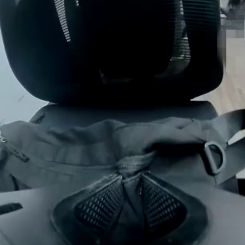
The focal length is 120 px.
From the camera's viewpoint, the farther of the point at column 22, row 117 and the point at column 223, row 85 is the point at column 22, row 117.
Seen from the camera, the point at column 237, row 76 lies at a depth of 71.8cm.
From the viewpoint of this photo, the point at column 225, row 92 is 65.7cm away.
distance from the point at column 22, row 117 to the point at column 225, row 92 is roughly 163.6cm
